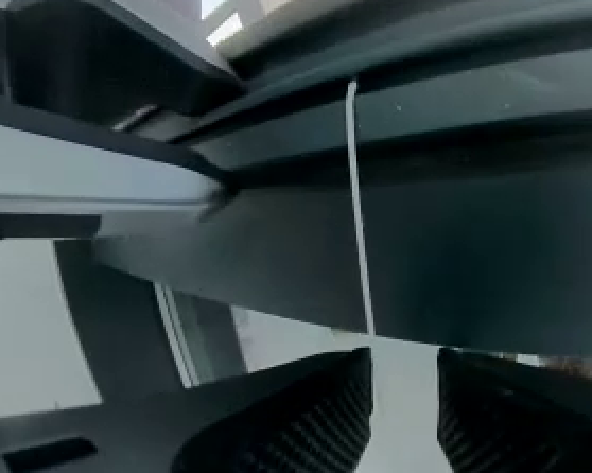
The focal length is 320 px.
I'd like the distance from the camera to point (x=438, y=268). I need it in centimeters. 9.6
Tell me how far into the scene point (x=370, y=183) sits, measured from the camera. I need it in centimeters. 10.2
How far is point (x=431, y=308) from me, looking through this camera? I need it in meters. 0.102
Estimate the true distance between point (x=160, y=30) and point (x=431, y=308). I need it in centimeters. 14.1
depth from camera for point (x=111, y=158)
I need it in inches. 3.4
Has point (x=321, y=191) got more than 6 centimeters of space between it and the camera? yes
